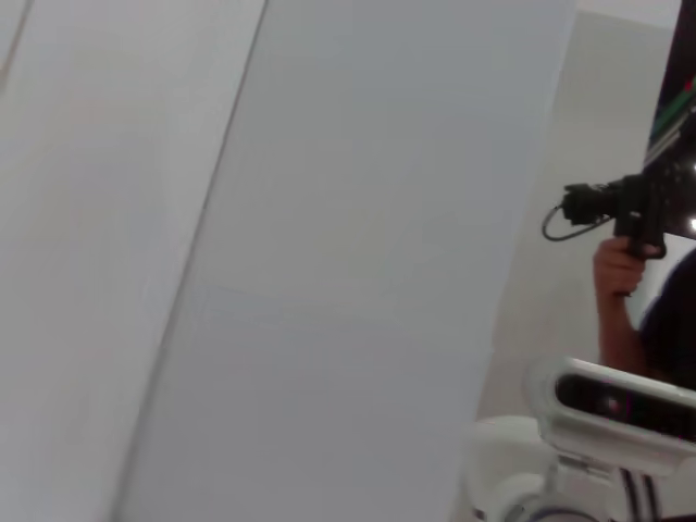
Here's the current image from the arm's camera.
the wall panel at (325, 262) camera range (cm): 80.2
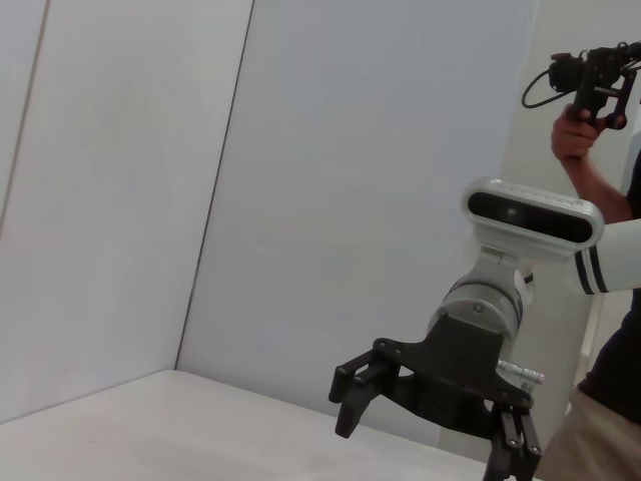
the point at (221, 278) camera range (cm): 87.1
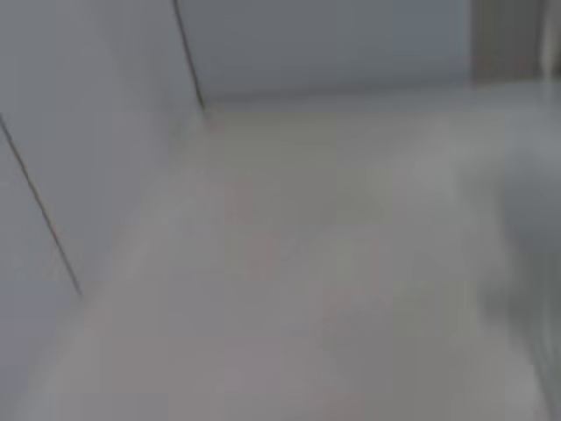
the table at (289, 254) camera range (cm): 52.8
